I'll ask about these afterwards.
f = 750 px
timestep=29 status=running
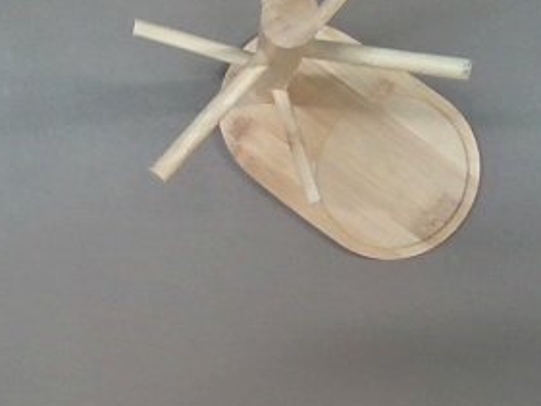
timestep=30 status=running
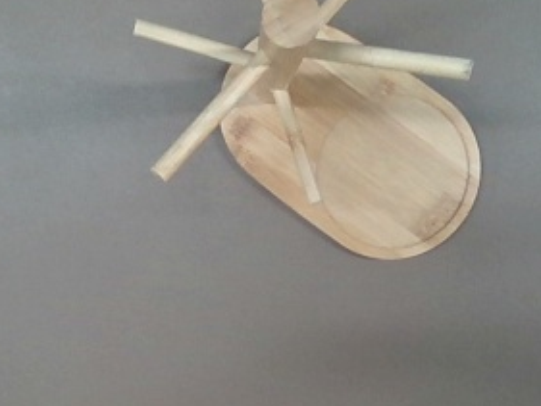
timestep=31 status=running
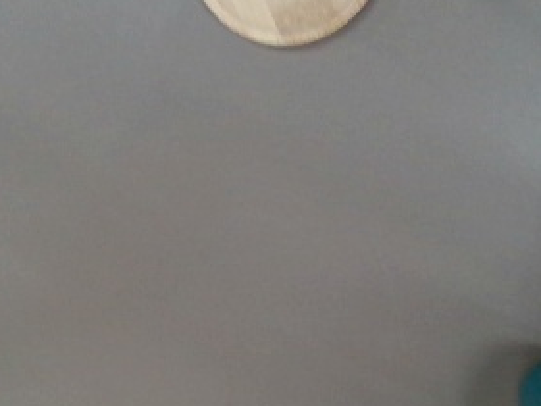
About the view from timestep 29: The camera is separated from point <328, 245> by 61.3 cm.
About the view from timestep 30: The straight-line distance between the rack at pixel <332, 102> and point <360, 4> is 7.8 cm.
